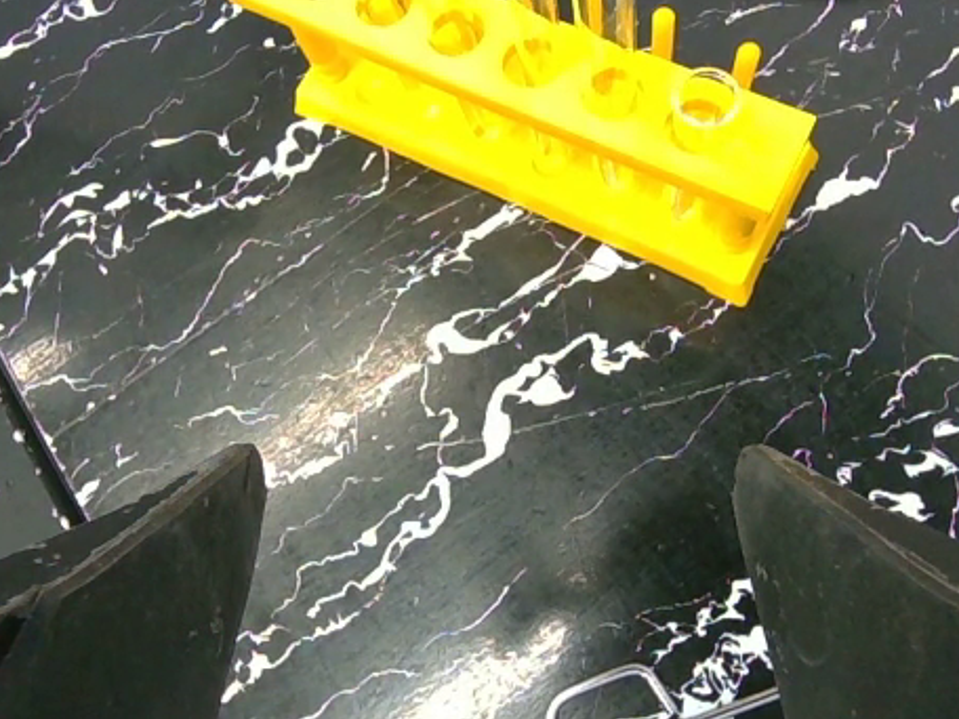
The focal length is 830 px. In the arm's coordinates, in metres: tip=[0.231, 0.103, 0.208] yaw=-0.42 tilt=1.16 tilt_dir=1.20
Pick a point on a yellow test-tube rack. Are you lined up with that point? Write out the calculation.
Yellow test-tube rack: at (743, 179)
Going straight down, the gripper lands at: (559, 538)
Error right in the image ~ 0.068 m
Error up in the image ~ 0.109 m
Image right, in the arm's axes = (cos(yaw), sin(yaw)) = (cos(-0.42), sin(-0.42)) = (0.913, -0.408)
Image up, in the arm's axes = (-sin(yaw), cos(yaw)) = (0.408, 0.913)
Move = error right * image right + error up * image up = 0.068 * (0.913, -0.408) + 0.109 * (0.408, 0.913) = (0.107, 0.072) m
Goal = tip + move = (0.231, 0.103) + (0.107, 0.072) = (0.338, 0.175) m
Distance to move = sqrt(0.107**2 + 0.072**2) = 0.129 m
Lined up (within 0.02 m)? 0.129 >= 0.02, so no
